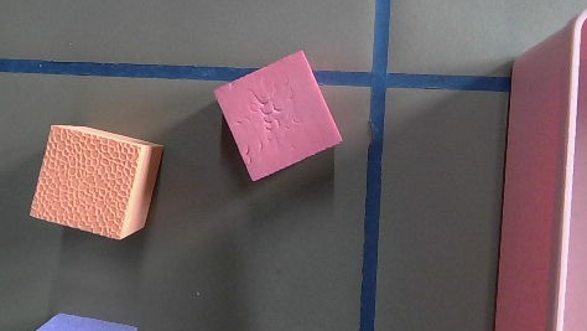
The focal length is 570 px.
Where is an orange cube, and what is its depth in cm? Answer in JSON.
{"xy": [97, 180], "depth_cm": 35.5}
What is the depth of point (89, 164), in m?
0.356
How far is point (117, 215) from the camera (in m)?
0.353
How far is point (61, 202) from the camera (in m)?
0.357
